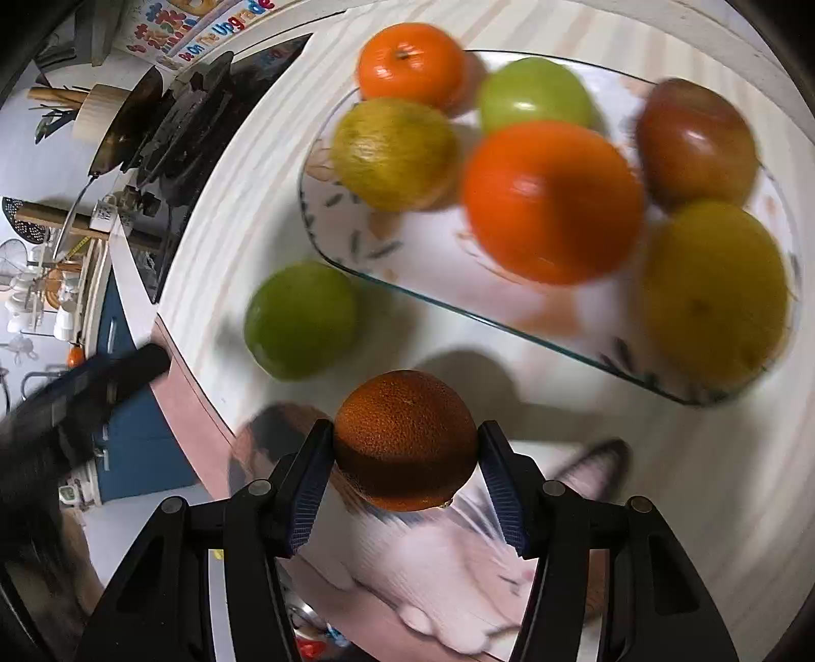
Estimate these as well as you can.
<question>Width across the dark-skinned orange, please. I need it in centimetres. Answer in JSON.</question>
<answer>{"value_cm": 4.9}</answer>
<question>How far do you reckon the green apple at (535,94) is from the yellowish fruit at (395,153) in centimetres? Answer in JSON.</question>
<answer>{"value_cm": 6.0}</answer>
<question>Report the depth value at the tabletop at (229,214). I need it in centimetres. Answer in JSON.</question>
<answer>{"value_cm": 23.7}</answer>
